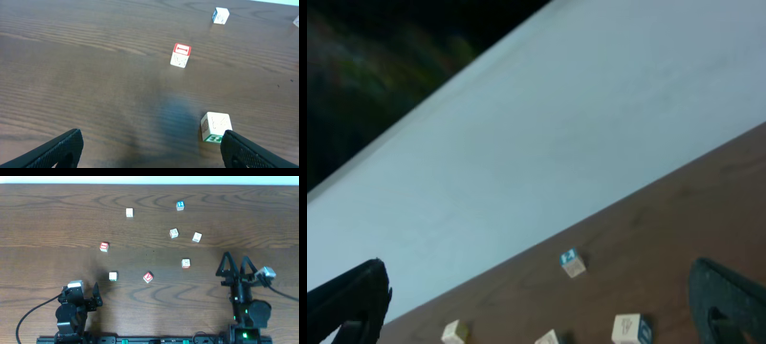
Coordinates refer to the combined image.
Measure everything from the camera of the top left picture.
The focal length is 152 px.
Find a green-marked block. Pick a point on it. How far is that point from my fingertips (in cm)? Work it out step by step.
Where the fingertips would meet: pixel (148, 137), depth ≈ 9.5 cm
Green-marked block: pixel (216, 127), depth ≈ 19.2 cm
Forward = object depth - fingertip depth = 19.2 - 9.5 = 9.7 cm
Right of the fingertips ≈ 8.4 cm
Down from the fingertips ≈ 2.2 cm
Distance = √(forward² + right² + down²) = √(9.7² + 8.4² + 2.2²) = 13.0 cm
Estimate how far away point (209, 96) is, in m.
0.258
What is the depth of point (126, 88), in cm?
25.7
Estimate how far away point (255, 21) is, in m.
0.430
